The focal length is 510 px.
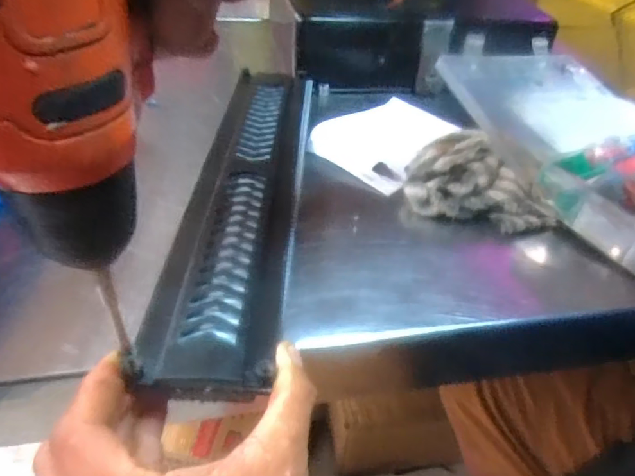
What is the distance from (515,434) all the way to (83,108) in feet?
1.691

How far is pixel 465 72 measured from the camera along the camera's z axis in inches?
17.79

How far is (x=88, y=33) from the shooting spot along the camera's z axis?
0.419 feet

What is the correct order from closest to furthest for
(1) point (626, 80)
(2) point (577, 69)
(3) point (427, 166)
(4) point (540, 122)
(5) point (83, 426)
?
(5) point (83, 426) < (3) point (427, 166) < (2) point (577, 69) < (4) point (540, 122) < (1) point (626, 80)

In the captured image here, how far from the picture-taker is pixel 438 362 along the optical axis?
30.2cm

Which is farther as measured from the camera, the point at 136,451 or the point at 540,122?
the point at 540,122

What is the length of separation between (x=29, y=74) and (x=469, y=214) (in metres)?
0.305

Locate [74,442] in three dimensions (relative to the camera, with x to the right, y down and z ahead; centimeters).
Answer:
(-8.8, 7.5, 18.6)

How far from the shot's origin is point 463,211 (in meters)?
0.367

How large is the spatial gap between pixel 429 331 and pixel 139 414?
158mm

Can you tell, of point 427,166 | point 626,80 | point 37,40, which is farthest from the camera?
point 626,80

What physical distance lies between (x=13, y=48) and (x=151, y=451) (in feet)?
0.605

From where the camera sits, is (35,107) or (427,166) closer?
(35,107)

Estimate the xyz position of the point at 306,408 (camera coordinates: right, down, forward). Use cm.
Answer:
(-0.5, 7.4, 21.7)

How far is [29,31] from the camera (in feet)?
0.383

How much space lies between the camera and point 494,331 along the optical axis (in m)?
0.295

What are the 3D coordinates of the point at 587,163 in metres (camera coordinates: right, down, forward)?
(0.203, -0.056, 0.377)

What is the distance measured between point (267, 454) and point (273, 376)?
0.036 metres

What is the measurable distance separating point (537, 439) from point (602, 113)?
369 mm

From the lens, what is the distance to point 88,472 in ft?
0.589

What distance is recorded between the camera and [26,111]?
0.125m

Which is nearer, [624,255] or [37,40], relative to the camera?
[37,40]

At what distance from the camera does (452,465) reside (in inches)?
38.02
